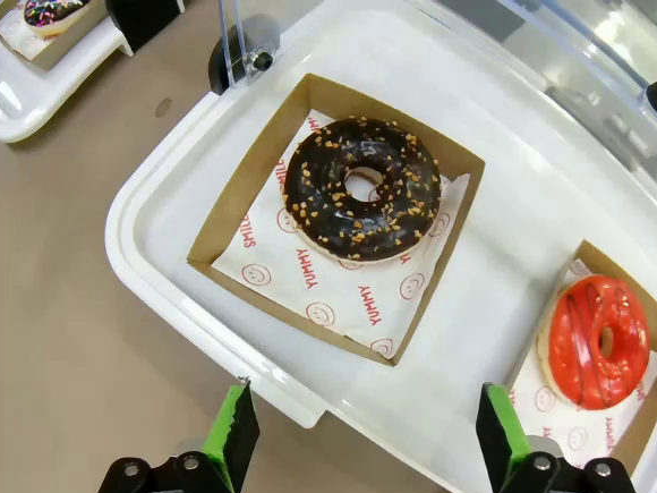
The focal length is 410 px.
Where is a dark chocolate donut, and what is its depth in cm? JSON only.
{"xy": [353, 229], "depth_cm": 21.9}
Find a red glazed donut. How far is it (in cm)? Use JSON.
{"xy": [592, 345], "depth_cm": 22.6}
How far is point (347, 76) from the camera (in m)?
0.274
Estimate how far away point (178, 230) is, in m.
0.236
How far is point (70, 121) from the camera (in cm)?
24.6
